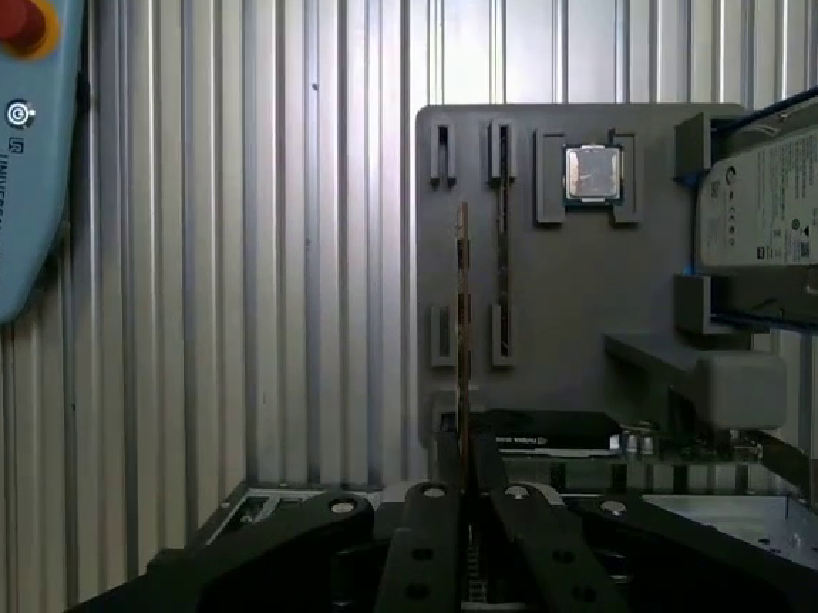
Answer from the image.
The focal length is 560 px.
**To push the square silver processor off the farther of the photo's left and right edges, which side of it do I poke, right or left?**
right

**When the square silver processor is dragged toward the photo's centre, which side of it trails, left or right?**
right

